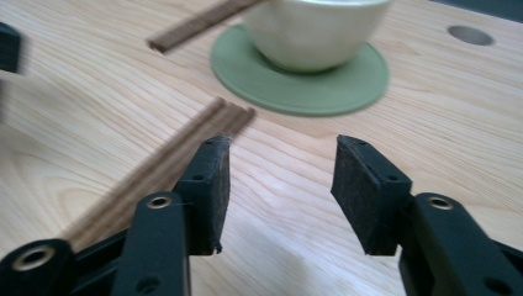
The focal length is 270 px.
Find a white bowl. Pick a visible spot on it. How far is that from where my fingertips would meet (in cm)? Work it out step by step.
Where the fingertips would meet: pixel (282, 163), depth ~ 11.2 cm
White bowl: pixel (310, 33), depth ~ 17.7 cm
Forward = object depth - fingertip depth = 17.7 - 11.2 = 6.5 cm
Right of the fingertips ~ 2.4 cm
Down from the fingertips ~ -8.2 cm
Distance = sqrt(forward**2 + right**2 + down**2) = sqrt(6.5**2 + 2.4**2 + (-8.2)**2) = 10.7 cm
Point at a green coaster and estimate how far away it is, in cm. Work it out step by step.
Pixel: (334, 91)
Opposite edges: (211, 61), (385, 88)
Span in pixels = sqrt((385 - 211)**2 + (88 - 61)**2) = 176 px
Actual span ~ 14.8 cm
Distance = focal length * actual span / span in pixels = 270 * 14.8 / 176 = 22.7 cm
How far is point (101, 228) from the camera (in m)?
0.132
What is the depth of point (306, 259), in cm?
12.8
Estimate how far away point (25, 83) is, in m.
0.200
